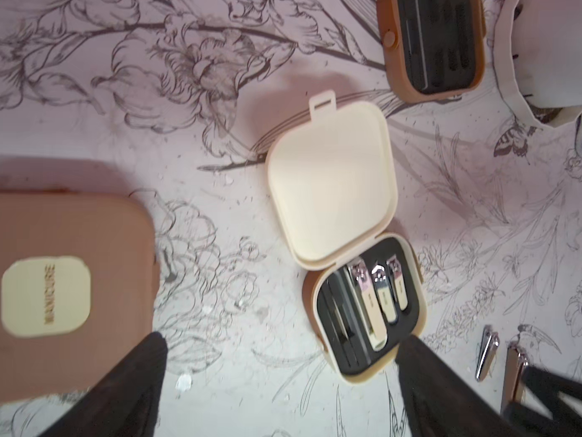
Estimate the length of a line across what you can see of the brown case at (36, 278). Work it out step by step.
Real span ≈ 10.6 cm
Edge pixels: (35, 192), (38, 395)
Apparent span = √((38 - 35)² + (395 - 192)²) = 203 px
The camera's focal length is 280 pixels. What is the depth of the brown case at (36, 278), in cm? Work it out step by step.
Distance from the camera = focal length × real span / apparent span = 280 × 10.6 / 203 = 14.6 cm
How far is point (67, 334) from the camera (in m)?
0.16
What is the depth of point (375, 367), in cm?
25.3
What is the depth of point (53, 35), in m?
0.17
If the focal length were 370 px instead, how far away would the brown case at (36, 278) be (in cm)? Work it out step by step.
Distance from the camera = focal length × real span / apparent span = 370 × 10.6 / 203 = 19.3 cm
